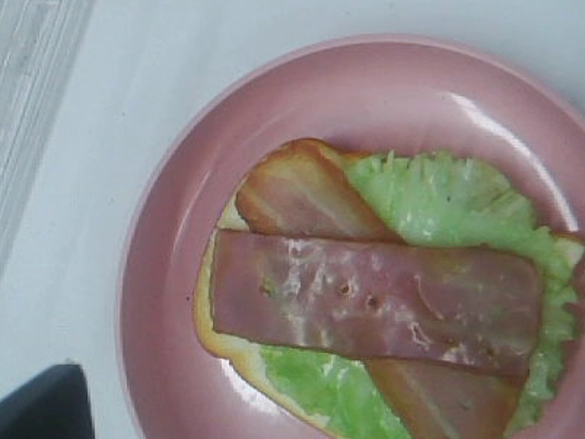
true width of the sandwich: 137 millimeters.
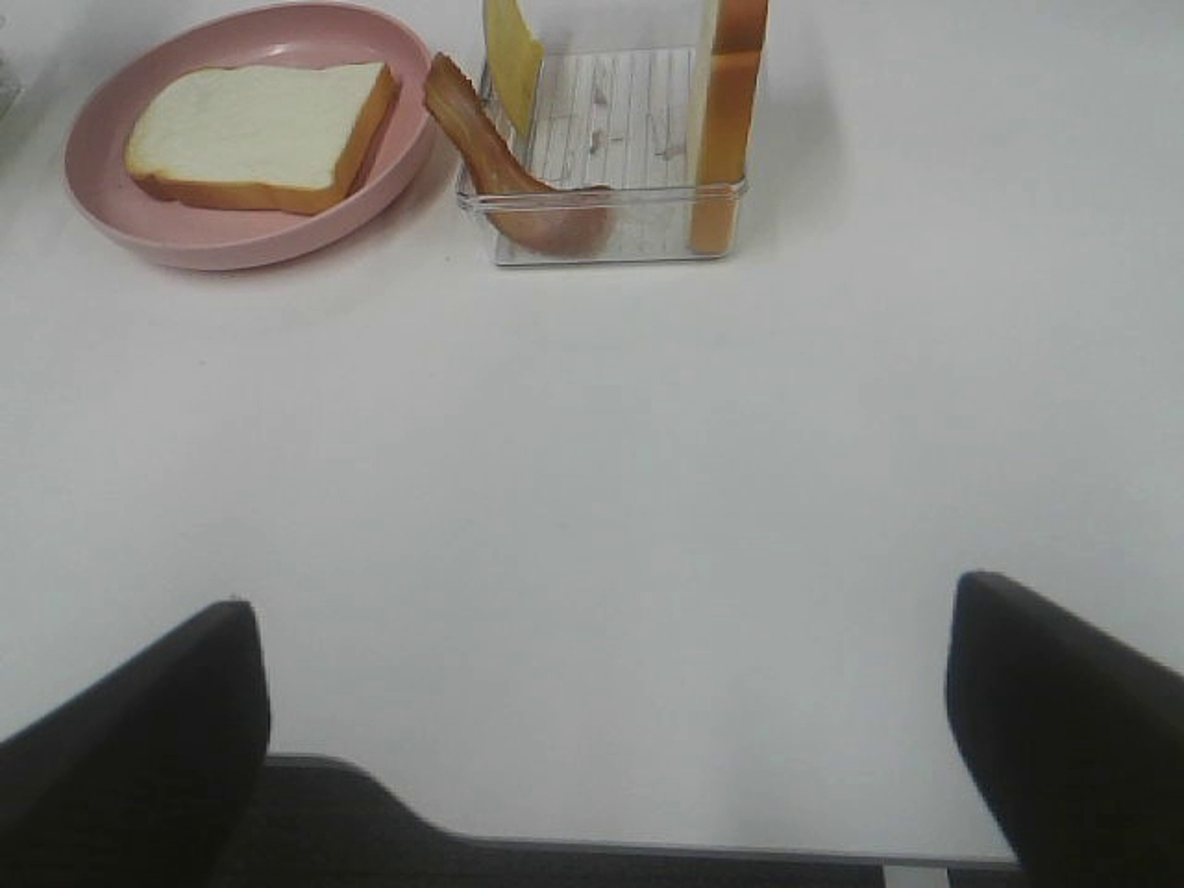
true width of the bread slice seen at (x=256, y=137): 134 millimeters.
